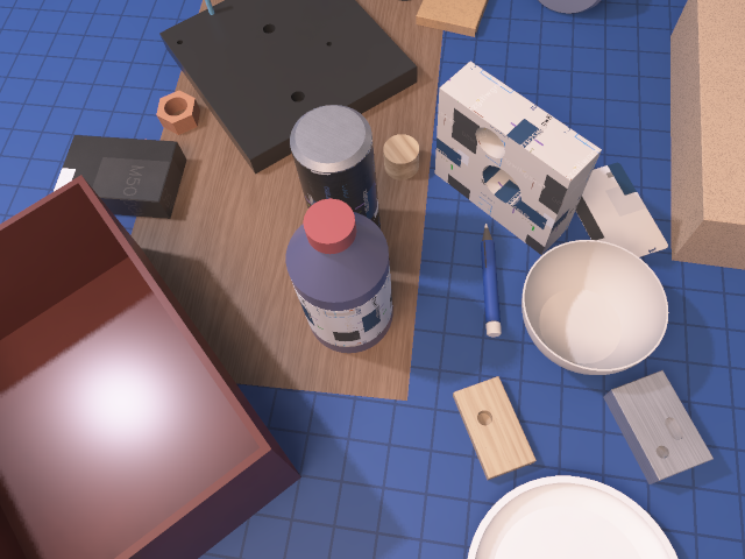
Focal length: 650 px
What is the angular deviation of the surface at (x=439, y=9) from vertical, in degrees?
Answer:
approximately 90 deg
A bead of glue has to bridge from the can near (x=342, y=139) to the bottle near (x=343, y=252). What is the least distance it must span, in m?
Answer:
approximately 0.009 metres
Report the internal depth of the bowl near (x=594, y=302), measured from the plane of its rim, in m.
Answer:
approximately 0.044 metres
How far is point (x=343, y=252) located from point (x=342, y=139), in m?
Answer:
approximately 0.076 metres
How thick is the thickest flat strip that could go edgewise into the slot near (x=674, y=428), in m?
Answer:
approximately 0.008 metres
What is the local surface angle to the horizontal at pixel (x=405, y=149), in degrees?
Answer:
approximately 0 deg
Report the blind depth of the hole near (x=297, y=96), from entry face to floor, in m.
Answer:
approximately 0.012 metres
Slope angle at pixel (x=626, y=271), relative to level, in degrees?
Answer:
approximately 73 deg
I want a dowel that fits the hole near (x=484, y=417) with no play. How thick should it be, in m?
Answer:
approximately 0.011 metres
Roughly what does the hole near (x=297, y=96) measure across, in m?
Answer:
approximately 0.012 metres
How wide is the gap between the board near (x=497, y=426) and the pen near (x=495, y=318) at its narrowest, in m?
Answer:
approximately 0.033 metres
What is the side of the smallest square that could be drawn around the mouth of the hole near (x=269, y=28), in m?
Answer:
approximately 0.012 metres
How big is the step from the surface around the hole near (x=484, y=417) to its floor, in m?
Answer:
approximately 0.009 metres
